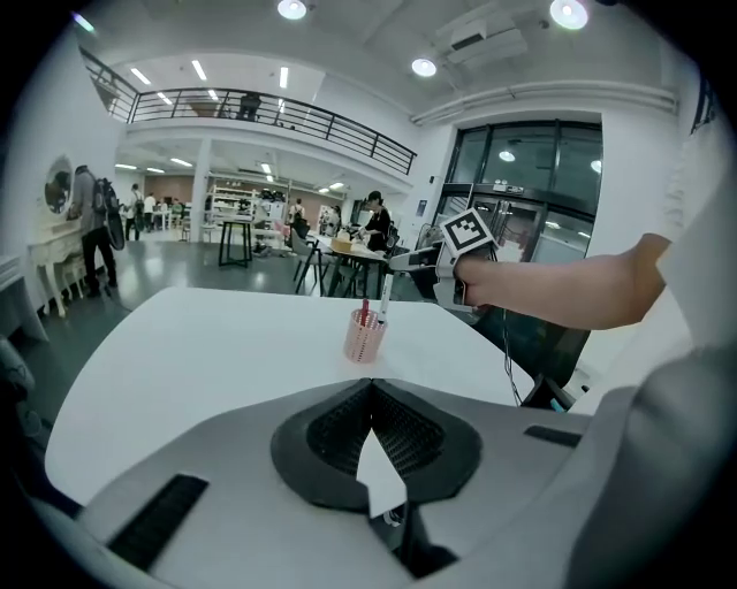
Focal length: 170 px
What's the z-distance of the red pen near (365,311) from the camera? Answer in a sentence.

It's 399 millimetres away.

What is the true 3D distance from the red pen near (365,311) to the point at (312,213)? Tell me briefly.

About 6744 millimetres, straight-line.

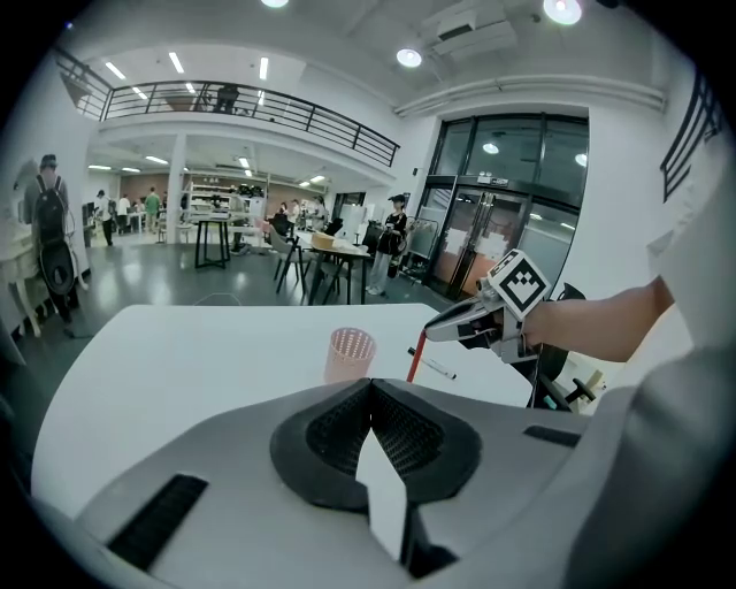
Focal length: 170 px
What's the z-distance of the dark pen near (437,367) from the camera? Answer in a sentence.

It's 427 millimetres away.

What is the true 3D distance from the point at (435,188) to the dark pen near (437,367)? Tell me briefly.

About 4889 millimetres, straight-line.

